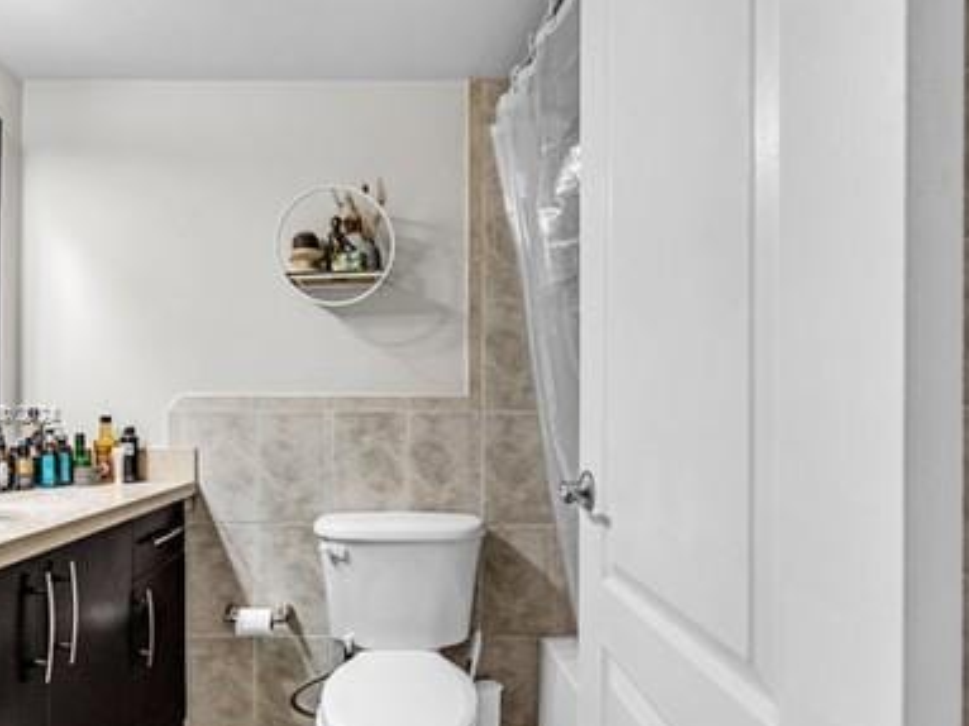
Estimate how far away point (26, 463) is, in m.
2.382
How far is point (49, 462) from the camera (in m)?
2.418
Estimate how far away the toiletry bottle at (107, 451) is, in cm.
254.5
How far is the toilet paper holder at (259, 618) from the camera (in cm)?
255.5
